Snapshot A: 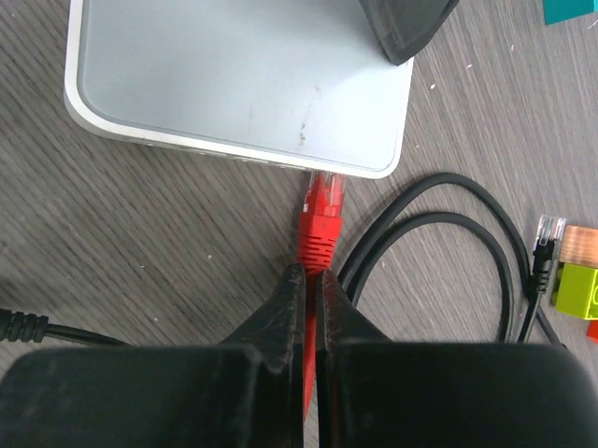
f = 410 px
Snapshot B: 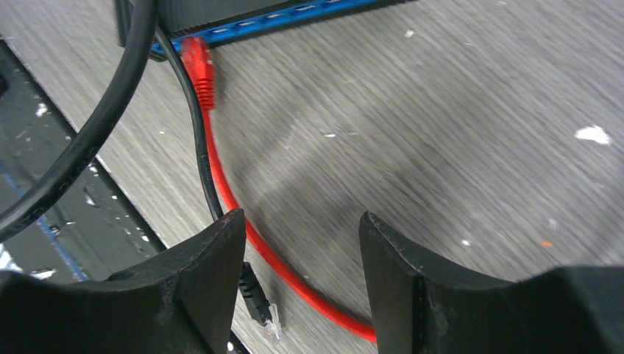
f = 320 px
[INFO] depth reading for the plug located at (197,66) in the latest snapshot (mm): 153
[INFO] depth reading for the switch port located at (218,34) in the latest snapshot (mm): 154
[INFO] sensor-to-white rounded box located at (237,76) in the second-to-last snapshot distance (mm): 110
